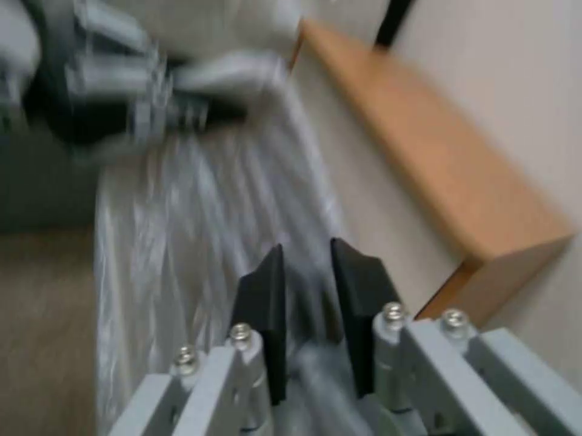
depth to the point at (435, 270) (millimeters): 316
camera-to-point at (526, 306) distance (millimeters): 520
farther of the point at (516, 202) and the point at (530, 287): point at (530, 287)
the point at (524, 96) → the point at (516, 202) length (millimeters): 210
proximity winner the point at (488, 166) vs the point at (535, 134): point at (488, 166)
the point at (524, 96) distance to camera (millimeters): 513
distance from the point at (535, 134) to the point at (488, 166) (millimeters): 151
